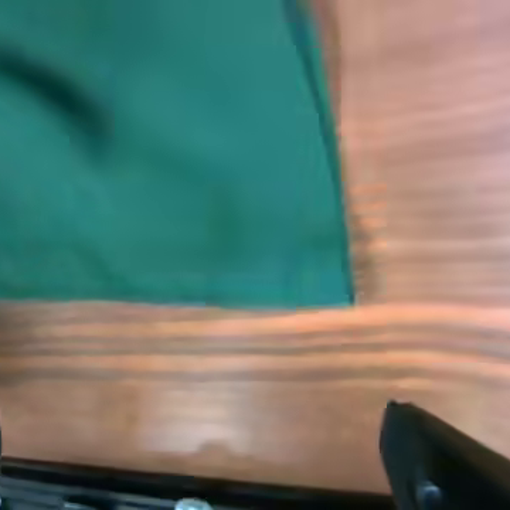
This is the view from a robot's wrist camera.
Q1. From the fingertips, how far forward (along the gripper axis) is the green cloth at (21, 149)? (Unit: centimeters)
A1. 13.8 centimeters

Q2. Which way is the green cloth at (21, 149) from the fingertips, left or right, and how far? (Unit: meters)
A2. left 0.083 meters

